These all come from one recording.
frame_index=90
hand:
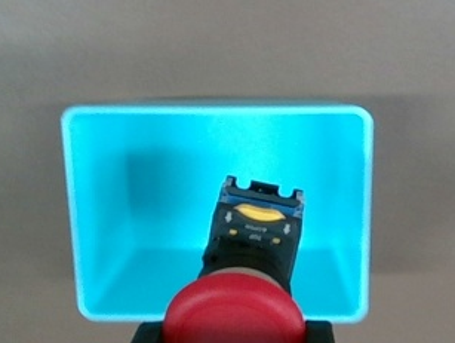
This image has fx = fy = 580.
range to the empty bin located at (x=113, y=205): 32.5 centimetres.
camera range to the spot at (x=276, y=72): 32.2 centimetres.
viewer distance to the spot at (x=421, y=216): 33.7 centimetres.
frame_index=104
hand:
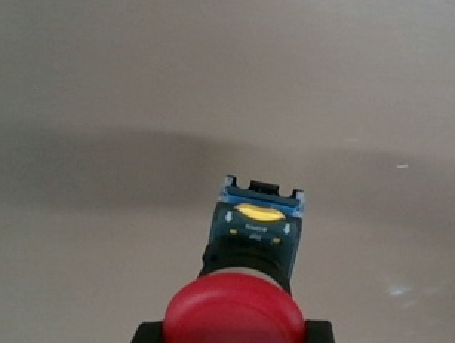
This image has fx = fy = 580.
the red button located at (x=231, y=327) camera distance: 15.0 centimetres.
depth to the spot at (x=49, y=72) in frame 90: 33.4 centimetres.
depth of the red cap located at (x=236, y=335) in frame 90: 15.1 centimetres.
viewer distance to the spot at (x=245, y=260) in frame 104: 16.8 centimetres.
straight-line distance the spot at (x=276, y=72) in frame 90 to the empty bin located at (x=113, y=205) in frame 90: 11.7 centimetres.
